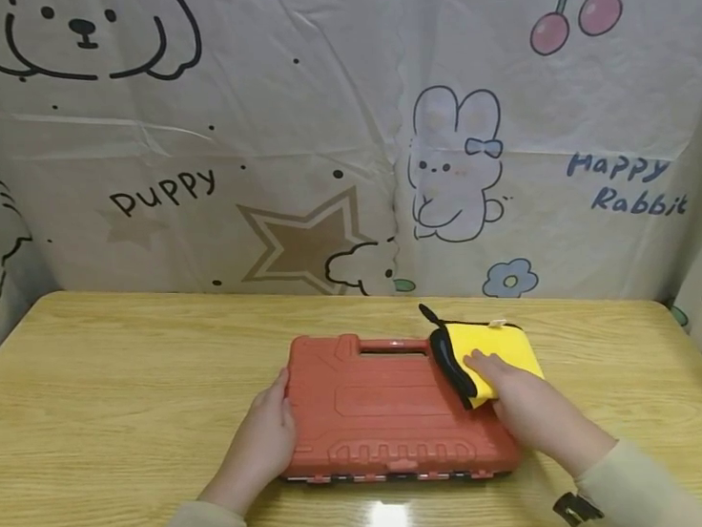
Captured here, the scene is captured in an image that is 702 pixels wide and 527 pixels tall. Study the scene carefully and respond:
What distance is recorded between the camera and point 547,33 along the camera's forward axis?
536 mm

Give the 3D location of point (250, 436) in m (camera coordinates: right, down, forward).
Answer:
(-0.097, 0.187, 0.483)

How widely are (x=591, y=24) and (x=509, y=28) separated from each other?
0.104 m

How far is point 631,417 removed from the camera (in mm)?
599

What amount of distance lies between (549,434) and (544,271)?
382 mm

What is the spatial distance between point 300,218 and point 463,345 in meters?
0.292

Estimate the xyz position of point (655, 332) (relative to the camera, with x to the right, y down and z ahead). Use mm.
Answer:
(488, 124, 719)

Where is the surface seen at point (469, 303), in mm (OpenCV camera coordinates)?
(194, 73, 765)

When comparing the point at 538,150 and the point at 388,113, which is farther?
the point at 538,150

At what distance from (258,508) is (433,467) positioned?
0.189m

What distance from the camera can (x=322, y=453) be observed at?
1.650 feet

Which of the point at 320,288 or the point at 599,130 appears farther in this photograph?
the point at 320,288

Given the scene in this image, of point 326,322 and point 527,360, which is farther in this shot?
point 326,322

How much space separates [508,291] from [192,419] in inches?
19.82

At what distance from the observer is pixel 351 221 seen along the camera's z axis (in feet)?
2.233

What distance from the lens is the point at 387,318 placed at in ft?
2.372

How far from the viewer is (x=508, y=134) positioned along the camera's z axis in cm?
62.2

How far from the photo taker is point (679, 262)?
73.8 cm

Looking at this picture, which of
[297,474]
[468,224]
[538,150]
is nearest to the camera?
[297,474]

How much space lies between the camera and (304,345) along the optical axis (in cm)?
61.9

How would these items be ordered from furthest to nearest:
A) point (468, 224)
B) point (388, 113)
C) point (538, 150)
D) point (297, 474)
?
point (468, 224) → point (538, 150) → point (388, 113) → point (297, 474)

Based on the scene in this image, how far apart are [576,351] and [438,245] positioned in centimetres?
27.8

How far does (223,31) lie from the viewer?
1.739ft
